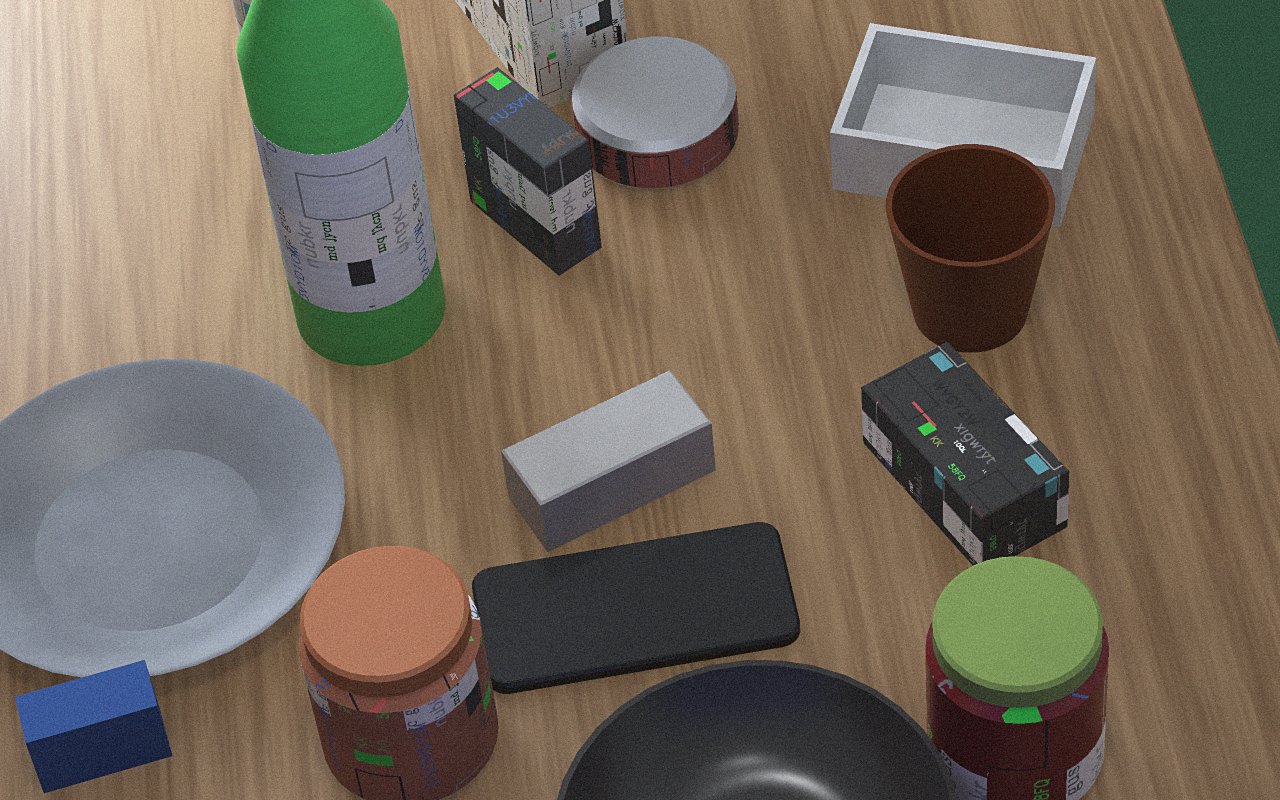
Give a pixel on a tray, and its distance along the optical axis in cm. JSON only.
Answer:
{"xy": [958, 104], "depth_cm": 181.4}

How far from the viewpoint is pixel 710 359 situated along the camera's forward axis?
171.7 centimetres

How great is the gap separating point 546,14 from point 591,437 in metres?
0.264

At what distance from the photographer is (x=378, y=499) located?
5.493 ft

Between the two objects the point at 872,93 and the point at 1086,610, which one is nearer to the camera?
the point at 1086,610

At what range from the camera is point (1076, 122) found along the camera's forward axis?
174.6cm

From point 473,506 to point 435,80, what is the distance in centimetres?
29.5

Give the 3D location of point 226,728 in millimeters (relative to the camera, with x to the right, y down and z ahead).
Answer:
(-189, 150, 1593)

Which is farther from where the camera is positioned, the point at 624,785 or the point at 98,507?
the point at 98,507

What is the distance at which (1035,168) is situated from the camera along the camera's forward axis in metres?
1.680

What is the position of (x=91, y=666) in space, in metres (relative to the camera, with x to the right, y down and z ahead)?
(-0.252, 0.122, 1.596)

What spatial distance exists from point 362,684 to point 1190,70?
135.4 cm

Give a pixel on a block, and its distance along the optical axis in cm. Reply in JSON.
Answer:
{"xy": [93, 726], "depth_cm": 155.2}

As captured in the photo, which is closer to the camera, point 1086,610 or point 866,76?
point 1086,610

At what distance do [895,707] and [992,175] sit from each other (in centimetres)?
30.4

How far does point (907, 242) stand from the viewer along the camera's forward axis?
65.14 inches

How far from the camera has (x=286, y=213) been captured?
5.451 ft

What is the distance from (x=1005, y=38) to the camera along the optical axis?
1848mm

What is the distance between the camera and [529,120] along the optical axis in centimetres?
172.2
